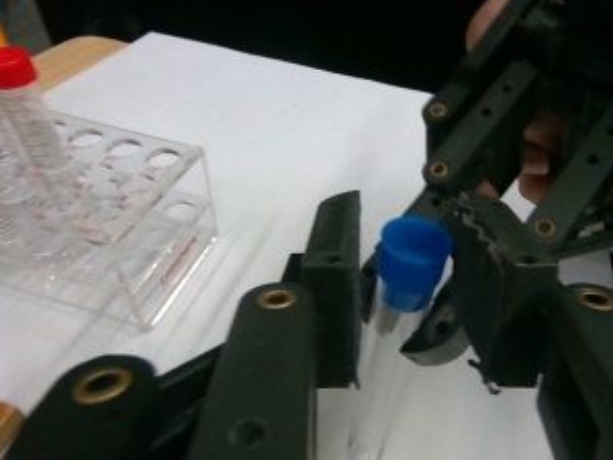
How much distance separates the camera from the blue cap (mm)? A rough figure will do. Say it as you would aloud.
one hundred millimetres

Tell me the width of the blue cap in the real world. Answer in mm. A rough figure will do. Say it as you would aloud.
sixteen millimetres

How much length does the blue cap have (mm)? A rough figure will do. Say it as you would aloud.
twenty-four millimetres

